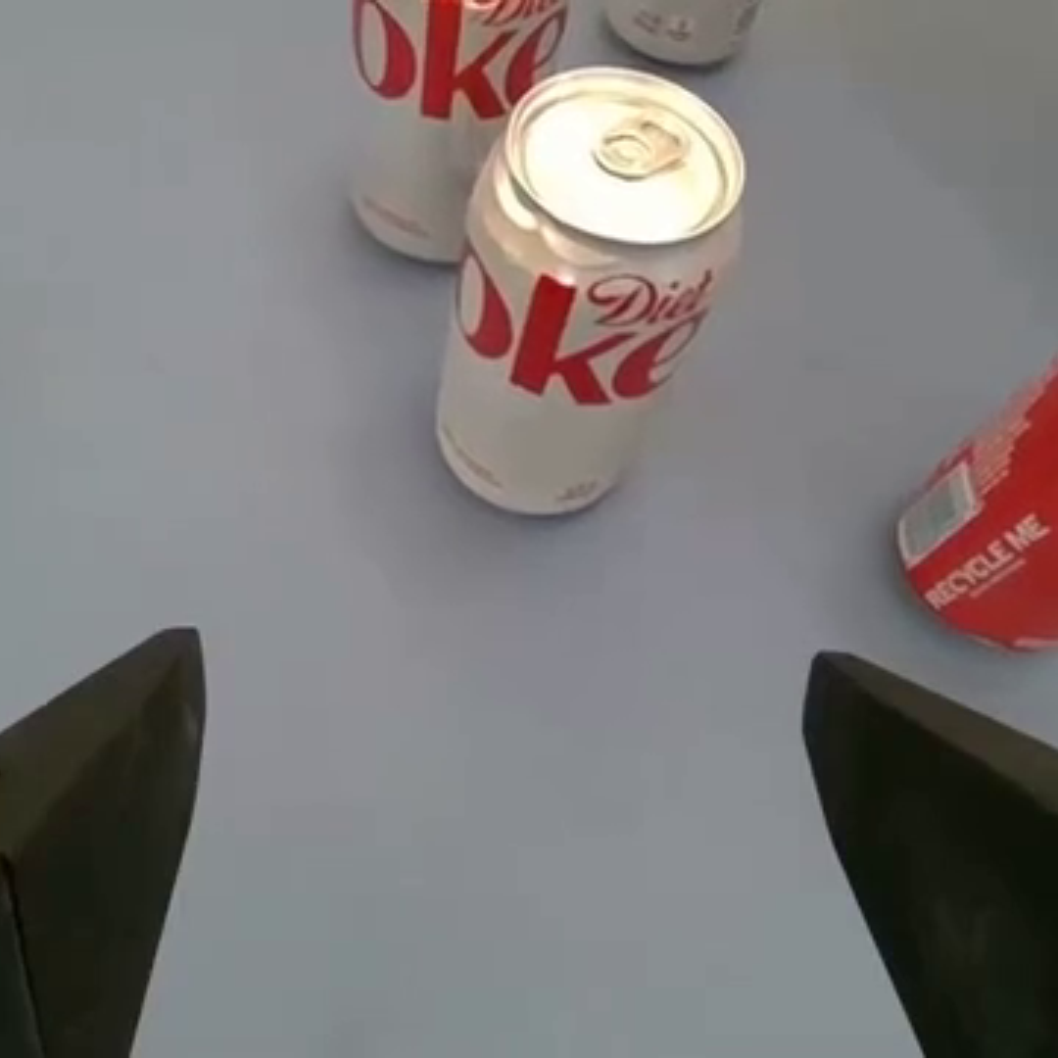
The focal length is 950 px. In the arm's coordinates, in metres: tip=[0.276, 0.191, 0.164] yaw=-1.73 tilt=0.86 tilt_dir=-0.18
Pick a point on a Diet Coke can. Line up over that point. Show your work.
Diet Coke can: pixel (609, 189)
Spot straight below the gripper: (458, 896)
Offset right in the image: about 0.028 m
Offset up in the image: about 0.130 m
Image right, in the arm's axes = (cos(yaw), sin(yaw)) = (cos(-1.73), sin(-1.73)) = (-0.159, -0.987)
Image up, in the arm's axes = (-sin(yaw), cos(yaw)) = (0.987, -0.159)
Move = offset right * image right + offset up * image up = 0.028 * (-0.159, -0.987) + 0.130 * (0.987, -0.159) = (0.124, -0.048) m
Target = tip + move = (0.276, 0.191) + (0.124, -0.048) = (0.400, 0.143) m
Distance to move = sqrt(0.124^2 + (-0.048)^2) = 0.133 m
Lined up before moving (within 0.02 m)? 0.133 >= 0.02, so no
